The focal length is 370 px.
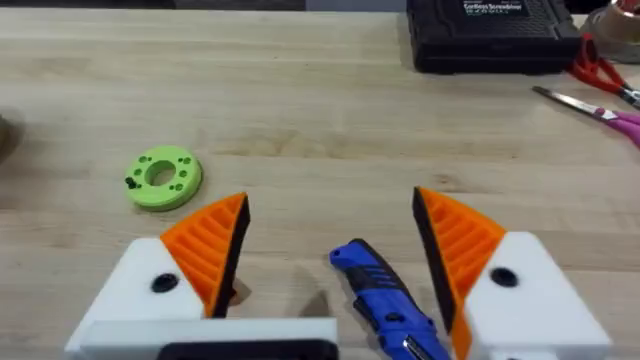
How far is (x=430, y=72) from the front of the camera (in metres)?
0.56

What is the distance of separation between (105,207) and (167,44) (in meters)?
0.30

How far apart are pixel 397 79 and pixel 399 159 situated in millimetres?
148

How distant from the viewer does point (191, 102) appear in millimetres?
542

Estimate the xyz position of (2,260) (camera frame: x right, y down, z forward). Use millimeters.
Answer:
(-369, 98, 418)

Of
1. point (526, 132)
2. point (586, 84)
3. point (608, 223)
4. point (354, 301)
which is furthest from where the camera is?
point (586, 84)

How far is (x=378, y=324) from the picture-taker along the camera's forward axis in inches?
13.66

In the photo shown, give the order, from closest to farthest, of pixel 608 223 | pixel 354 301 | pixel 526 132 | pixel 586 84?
1. pixel 354 301
2. pixel 608 223
3. pixel 526 132
4. pixel 586 84

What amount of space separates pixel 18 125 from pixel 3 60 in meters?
0.16

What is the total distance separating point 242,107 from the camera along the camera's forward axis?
1.756ft

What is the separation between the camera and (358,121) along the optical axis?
0.52m

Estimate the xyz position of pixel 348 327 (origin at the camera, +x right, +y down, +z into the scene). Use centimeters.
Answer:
(2.4, 15.7, 37.5)

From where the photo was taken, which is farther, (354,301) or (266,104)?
(266,104)

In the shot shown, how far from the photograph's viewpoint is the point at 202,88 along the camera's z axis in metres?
0.56

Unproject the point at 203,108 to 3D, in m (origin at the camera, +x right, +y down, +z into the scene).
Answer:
(-0.177, -0.097, 0.535)

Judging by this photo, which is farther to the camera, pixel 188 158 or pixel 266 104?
pixel 266 104

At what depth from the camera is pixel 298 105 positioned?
53.4cm

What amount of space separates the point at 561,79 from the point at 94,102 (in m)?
0.70

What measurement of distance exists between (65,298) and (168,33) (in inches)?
17.41

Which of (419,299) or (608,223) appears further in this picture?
(608,223)

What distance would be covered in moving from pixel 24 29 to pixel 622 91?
0.97 metres

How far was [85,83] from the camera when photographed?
22.33 inches

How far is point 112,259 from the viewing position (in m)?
0.42
